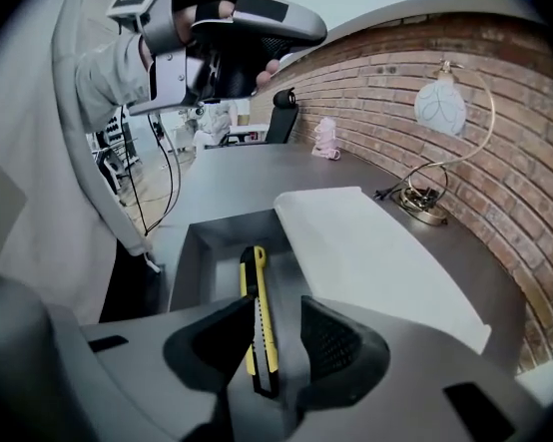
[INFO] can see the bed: No
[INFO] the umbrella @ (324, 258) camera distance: Umbrella not visible
[INFO] the box @ (185, 255) distance to camera: 15.6 cm
